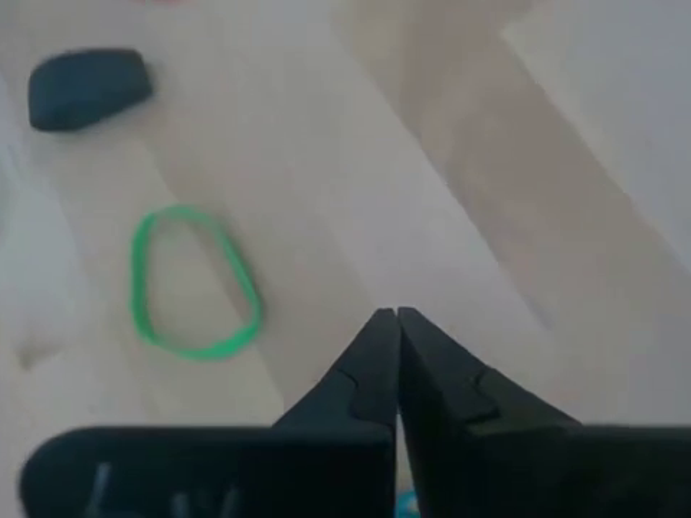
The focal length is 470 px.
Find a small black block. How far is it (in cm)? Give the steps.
Pixel: (88, 84)
Edge pixels: (29, 103), (145, 70)
Size in the image = √((145 − 29)² + (103 − 70)²) = 121 px
True size ≈ 5.0 cm
Distance from the camera = focal length × true size / size in the image = 470 × 5.0 / 121 = 19.4 cm
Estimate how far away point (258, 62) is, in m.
0.192
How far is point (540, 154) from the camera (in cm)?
16.4
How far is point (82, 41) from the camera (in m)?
0.212
